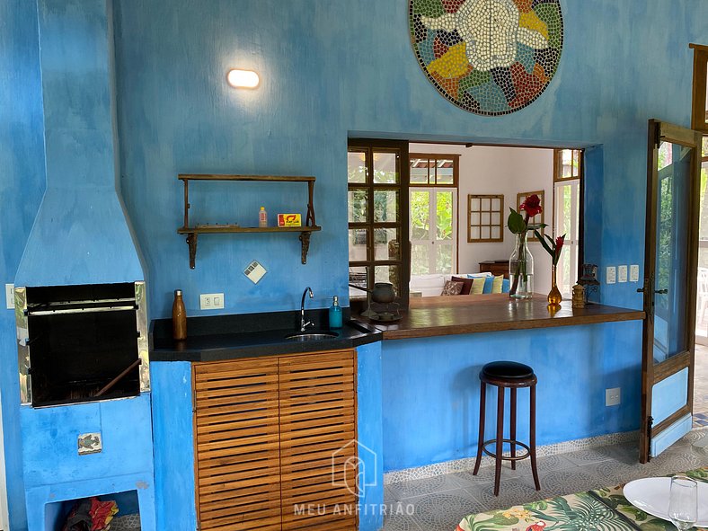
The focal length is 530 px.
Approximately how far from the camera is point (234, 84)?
272 cm

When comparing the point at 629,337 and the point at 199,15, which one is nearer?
the point at 199,15

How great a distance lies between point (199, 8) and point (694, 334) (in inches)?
152

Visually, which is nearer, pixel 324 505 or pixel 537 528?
pixel 537 528

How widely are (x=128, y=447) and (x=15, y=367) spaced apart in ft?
2.62

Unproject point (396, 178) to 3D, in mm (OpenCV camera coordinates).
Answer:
(264, -540, 3260)

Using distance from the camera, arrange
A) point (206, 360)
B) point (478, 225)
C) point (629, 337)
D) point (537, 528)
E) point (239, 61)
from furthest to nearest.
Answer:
point (478, 225), point (629, 337), point (239, 61), point (206, 360), point (537, 528)

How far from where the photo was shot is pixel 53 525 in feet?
7.73

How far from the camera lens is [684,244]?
3.74 meters

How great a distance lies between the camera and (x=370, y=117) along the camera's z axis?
2.97 metres

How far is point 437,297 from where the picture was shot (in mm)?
3963

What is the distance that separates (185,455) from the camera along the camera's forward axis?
2.34 metres

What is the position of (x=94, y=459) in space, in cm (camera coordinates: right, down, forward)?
(-110, 82, 223)

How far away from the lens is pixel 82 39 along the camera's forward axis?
2211mm

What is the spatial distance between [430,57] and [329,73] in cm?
62

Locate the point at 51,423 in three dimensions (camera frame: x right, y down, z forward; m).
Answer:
(-1.25, 0.65, 2.17)

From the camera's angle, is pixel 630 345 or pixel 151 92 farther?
pixel 630 345

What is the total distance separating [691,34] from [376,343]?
318 cm

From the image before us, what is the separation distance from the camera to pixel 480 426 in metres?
3.14

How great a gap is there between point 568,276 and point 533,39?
5349 mm

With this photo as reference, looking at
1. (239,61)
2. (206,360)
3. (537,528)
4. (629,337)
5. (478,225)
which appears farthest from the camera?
(478,225)

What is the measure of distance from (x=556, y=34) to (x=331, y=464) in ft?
9.47

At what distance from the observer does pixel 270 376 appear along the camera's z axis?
242cm
